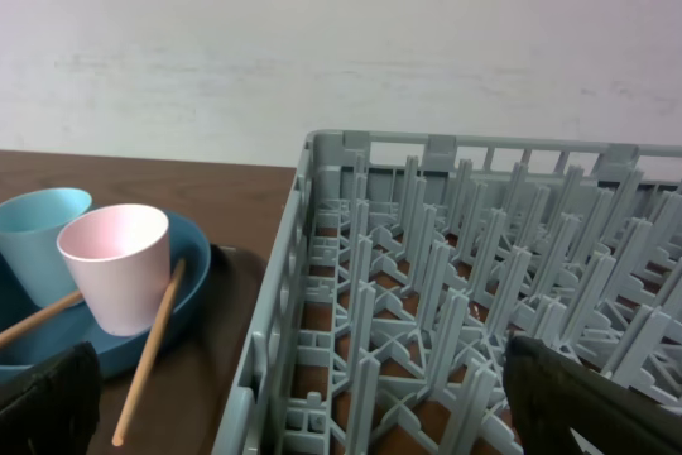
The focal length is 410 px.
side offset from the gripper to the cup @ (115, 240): left: 0.144 m
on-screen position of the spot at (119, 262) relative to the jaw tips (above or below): above
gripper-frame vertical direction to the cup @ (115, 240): down
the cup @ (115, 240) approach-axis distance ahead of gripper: 0.220 m
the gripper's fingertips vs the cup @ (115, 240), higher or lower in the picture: lower
